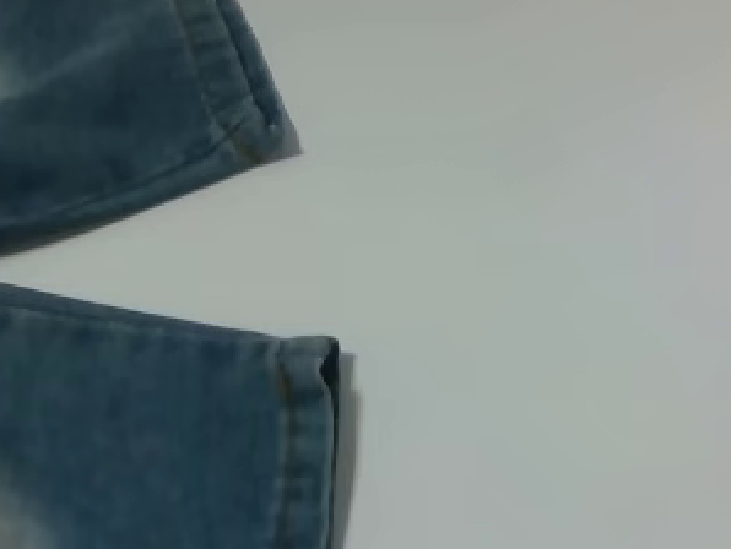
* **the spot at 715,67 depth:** 59.2 centimeters
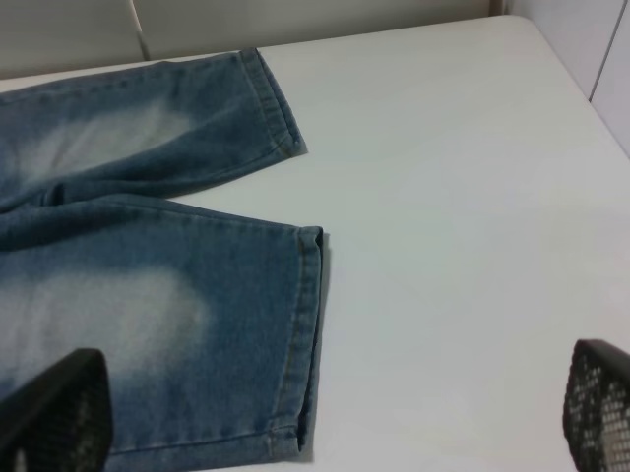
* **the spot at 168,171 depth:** 54.3 centimeters
